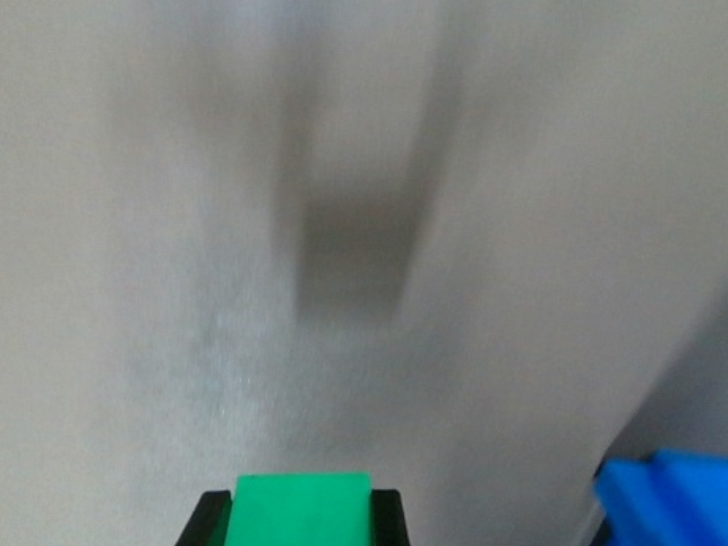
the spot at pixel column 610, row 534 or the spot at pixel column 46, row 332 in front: the spot at pixel column 46, row 332
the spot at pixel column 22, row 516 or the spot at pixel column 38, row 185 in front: the spot at pixel column 38, row 185
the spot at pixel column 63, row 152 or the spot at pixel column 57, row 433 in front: the spot at pixel column 63, row 152
